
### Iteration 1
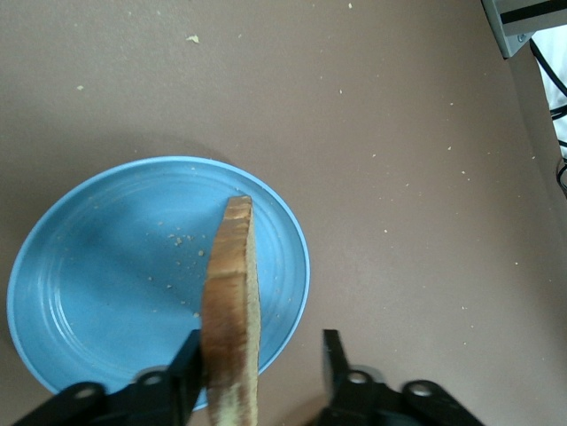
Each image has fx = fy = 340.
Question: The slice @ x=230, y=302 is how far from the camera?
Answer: 5.3 inches

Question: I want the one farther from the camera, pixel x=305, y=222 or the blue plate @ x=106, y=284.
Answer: Pixel x=305, y=222

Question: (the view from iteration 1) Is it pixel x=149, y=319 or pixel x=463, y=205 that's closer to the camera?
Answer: Pixel x=149, y=319


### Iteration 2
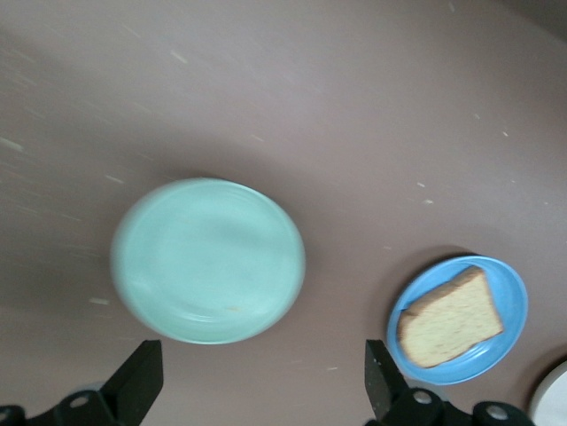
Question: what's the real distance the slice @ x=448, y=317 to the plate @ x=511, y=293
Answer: 4.0 inches

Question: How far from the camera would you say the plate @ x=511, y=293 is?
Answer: 18.5 inches

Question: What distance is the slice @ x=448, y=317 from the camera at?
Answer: 17.9 inches

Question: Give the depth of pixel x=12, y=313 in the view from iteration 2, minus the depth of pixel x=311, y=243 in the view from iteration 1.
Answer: 3.2 inches

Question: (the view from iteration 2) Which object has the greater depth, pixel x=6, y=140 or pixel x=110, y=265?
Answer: Pixel x=110, y=265


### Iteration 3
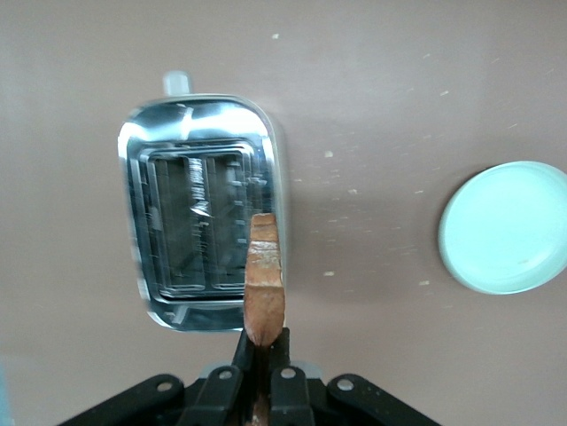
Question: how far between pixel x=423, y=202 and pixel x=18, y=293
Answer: 26.8 inches

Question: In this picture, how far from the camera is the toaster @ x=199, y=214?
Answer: 13.5 inches

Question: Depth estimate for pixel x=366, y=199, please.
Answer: 20.2 inches

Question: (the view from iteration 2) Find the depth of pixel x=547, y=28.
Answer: 15.1 inches


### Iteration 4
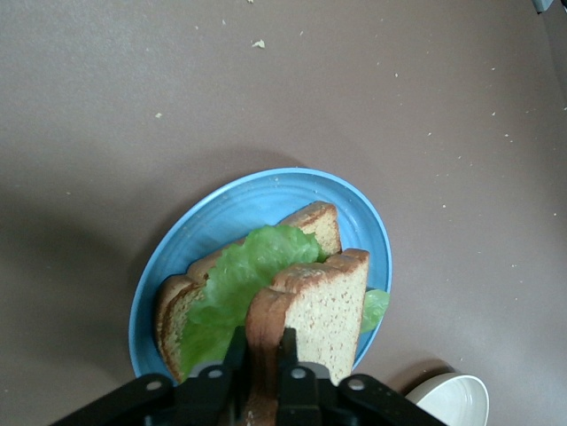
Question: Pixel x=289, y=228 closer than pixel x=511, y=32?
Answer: Yes

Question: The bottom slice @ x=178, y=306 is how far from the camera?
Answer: 7.8 inches

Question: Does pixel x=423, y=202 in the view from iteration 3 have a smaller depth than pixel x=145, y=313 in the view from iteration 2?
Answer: No

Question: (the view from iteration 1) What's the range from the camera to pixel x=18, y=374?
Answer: 9.3 inches

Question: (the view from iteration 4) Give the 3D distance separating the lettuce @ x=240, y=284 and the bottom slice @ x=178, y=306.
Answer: 1.6 inches

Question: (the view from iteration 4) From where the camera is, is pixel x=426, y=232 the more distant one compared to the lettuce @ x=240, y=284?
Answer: Yes

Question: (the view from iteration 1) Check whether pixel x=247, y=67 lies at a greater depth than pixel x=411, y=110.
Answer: No

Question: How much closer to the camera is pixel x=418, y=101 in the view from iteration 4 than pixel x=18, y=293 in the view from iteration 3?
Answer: 11.5 inches

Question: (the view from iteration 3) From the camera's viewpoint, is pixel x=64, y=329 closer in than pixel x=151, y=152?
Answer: No

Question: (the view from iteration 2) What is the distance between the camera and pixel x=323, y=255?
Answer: 16.8 inches

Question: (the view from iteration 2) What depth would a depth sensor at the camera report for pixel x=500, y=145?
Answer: 16.4 inches

